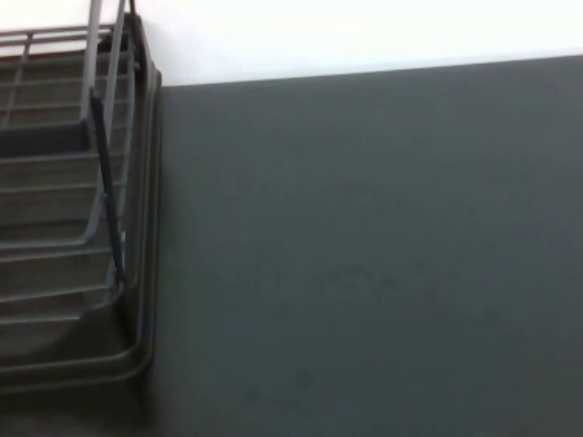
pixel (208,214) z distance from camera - 20.3 inches
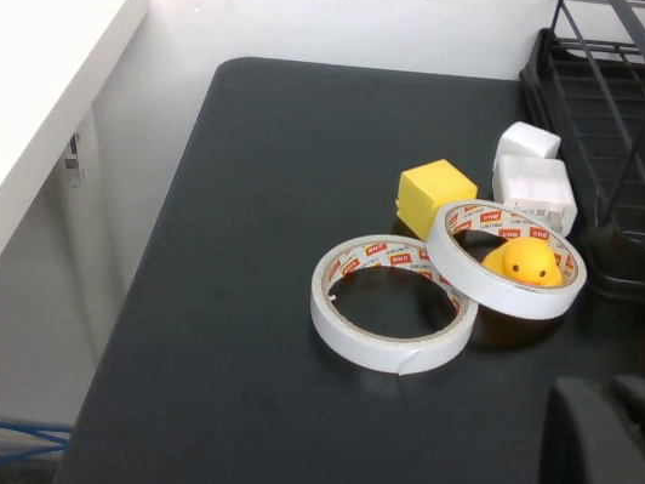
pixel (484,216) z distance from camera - 18.6 inches
